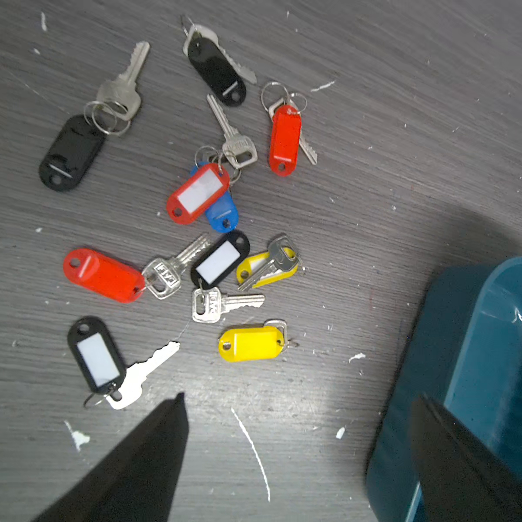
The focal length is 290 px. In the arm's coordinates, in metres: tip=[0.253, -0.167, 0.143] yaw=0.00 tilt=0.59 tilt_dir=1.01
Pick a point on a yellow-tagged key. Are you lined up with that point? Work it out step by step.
Yellow-tagged key: pixel (243, 343)
Where the gripper would land: (233, 329)
Gap right in the image ≈ 0.007 m
Gap up in the image ≈ -0.009 m
Image right, in the arm's axes = (cos(yaw), sin(yaw)) = (cos(0.00), sin(0.00)) = (1.000, 0.000)
Image up, in the arm's axes = (-sin(yaw), cos(yaw)) = (0.000, 1.000)
Move = gap right · image right + gap up · image up = 0.007 · (1.000, 0.000) + (-0.009) · (0.000, 1.000) = (0.007, -0.009) m
Goal = tip + move = (0.253, -0.167) + (0.007, -0.009) = (0.260, -0.176) m
Length of the move = √(0.007² + (-0.009)²) = 0.011 m
Lined up (within 0.02 m)? 0.011 < 0.02, so yes
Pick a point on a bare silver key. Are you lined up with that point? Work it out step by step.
Bare silver key: pixel (162, 272)
Where the gripper would land: (233, 329)
Gap right in the image ≈ -0.049 m
Gap up in the image ≈ 0.040 m
Image right, in the arm's axes = (cos(yaw), sin(yaw)) = (cos(0.00), sin(0.00)) = (1.000, 0.000)
Image up, in the arm's axes = (-sin(yaw), cos(yaw)) = (0.000, 1.000)
Move = gap right · image right + gap up · image up = -0.049 · (1.000, 0.000) + 0.040 · (0.000, 1.000) = (-0.049, 0.040) m
Goal = tip + move = (0.253, -0.167) + (-0.049, 0.040) = (0.204, -0.127) m
Length of the move = √((-0.049)² + 0.040²) = 0.063 m
Lined up (within 0.02 m)? 0.063 ≥ 0.02, so no
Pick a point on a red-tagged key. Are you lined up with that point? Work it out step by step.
Red-tagged key: pixel (98, 272)
Where the gripper would land: (233, 329)
Gap right in the image ≈ -0.086 m
Gap up in the image ≈ 0.041 m
Image right, in the arm's axes = (cos(yaw), sin(yaw)) = (cos(0.00), sin(0.00)) = (1.000, 0.000)
Image up, in the arm's axes = (-sin(yaw), cos(yaw)) = (0.000, 1.000)
Move = gap right · image right + gap up · image up = -0.086 · (1.000, 0.000) + 0.041 · (0.000, 1.000) = (-0.086, 0.041) m
Goal = tip + move = (0.253, -0.167) + (-0.086, 0.041) = (0.167, -0.126) m
Length of the move = √((-0.086)² + 0.041²) = 0.095 m
Lined up (within 0.02 m)? 0.095 ≥ 0.02, so no
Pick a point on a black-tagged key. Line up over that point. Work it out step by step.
Black-tagged key: pixel (78, 144)
Where the gripper would land: (233, 329)
Gap right in the image ≈ -0.097 m
Gap up in the image ≈ 0.116 m
Image right, in the arm's axes = (cos(yaw), sin(yaw)) = (cos(0.00), sin(0.00)) = (1.000, 0.000)
Image up, in the arm's axes = (-sin(yaw), cos(yaw)) = (0.000, 1.000)
Move = gap right · image right + gap up · image up = -0.097 · (1.000, 0.000) + 0.116 · (0.000, 1.000) = (-0.097, 0.116) m
Goal = tip + move = (0.253, -0.167) + (-0.097, 0.116) = (0.156, -0.051) m
Length of the move = √((-0.097)² + 0.116²) = 0.151 m
Lined up before the move (within 0.02 m)? 0.151 ≥ 0.02, so no
